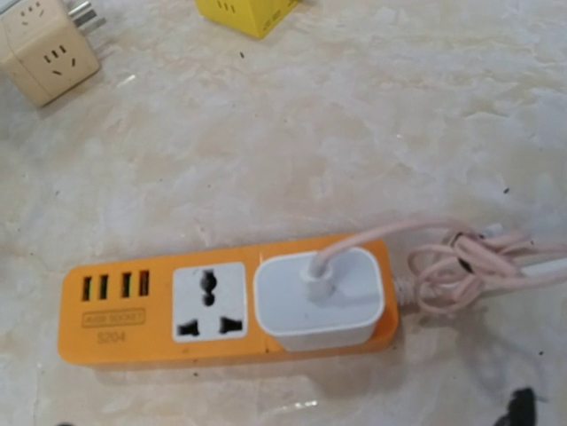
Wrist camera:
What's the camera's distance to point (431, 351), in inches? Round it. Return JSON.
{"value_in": 8}
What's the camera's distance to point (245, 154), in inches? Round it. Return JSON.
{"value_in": 10}
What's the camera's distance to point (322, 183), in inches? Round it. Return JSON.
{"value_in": 10}
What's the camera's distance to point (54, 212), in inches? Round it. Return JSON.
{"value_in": 11}
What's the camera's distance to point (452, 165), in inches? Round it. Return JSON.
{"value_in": 9}
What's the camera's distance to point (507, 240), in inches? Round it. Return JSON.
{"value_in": 5}
